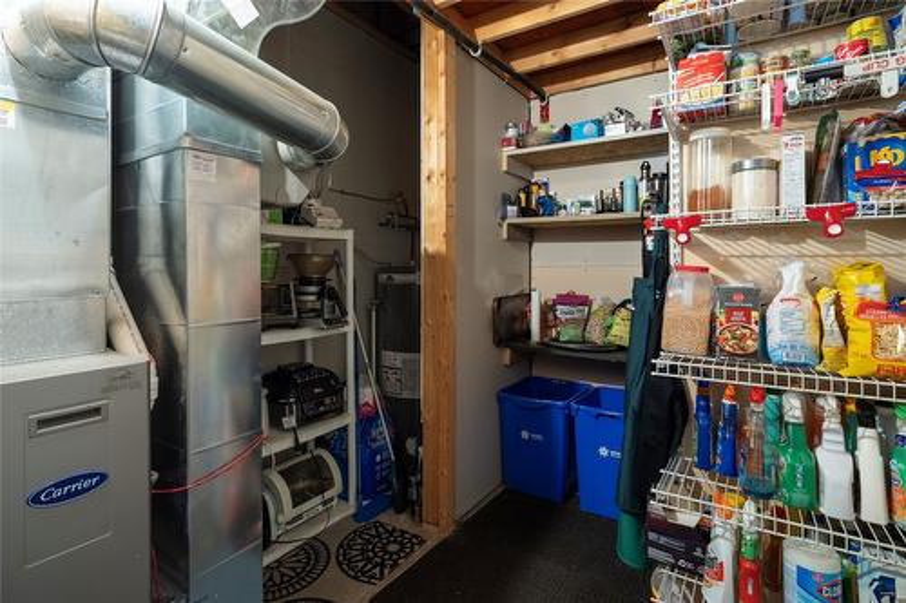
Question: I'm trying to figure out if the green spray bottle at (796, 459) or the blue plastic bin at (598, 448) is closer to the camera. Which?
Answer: That's the green spray bottle.

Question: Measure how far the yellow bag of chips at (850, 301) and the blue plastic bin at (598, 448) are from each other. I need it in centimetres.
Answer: Estimated: 126.7 cm.

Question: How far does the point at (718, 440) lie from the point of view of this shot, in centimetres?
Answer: 132.8 cm or so.

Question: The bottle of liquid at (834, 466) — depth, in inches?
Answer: It's 45.4 in away.

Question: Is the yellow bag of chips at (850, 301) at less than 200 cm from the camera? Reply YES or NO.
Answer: YES

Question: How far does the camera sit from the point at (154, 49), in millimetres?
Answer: The camera is 1190 mm from the point at (154, 49).

